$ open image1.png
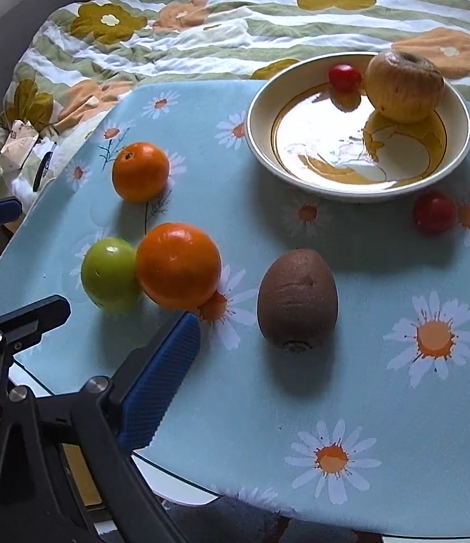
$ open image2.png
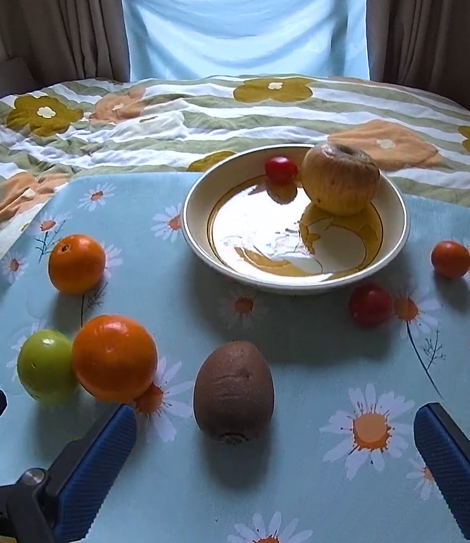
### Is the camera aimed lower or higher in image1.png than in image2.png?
Lower

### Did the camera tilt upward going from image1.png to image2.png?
Yes

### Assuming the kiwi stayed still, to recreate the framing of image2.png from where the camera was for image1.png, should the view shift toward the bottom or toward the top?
Toward the top

